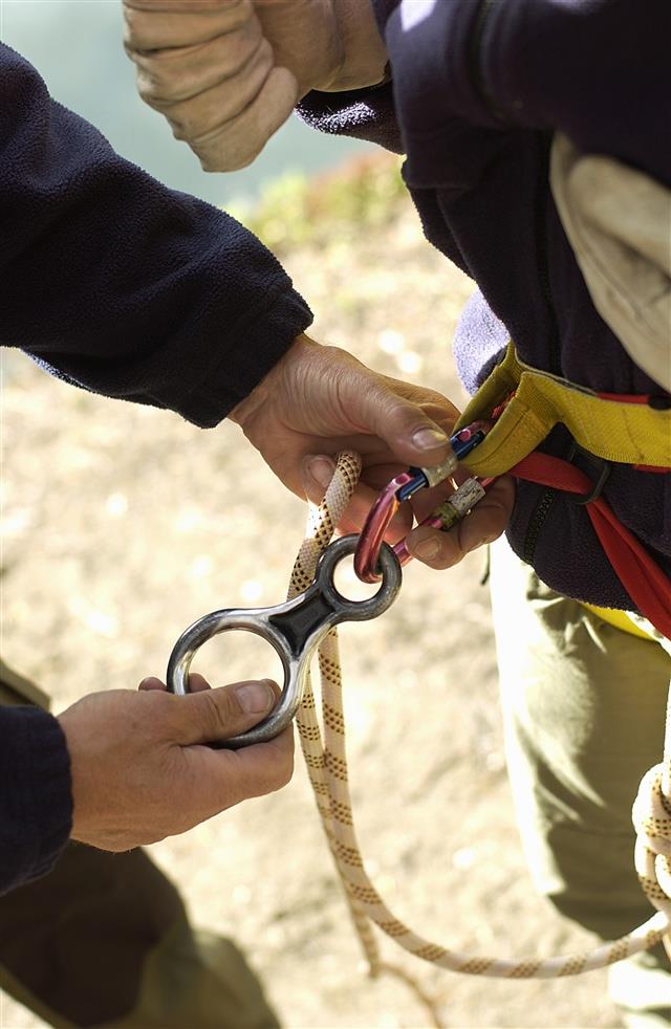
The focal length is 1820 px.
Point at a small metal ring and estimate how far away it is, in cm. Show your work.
Pixel: (372, 600)
Edges: (322, 556), (393, 600)
Span in the image = sqrt((393 - 322)^2 + (600 - 556)^2) = 84 px
Actual span ≈ 4.5 cm
Distance from the camera = focal length * actual span / span in the image = 1820 * 4.5 / 84 = 97.5 cm
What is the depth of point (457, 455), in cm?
98.1
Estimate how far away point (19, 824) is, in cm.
91.2
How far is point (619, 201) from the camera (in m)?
0.812
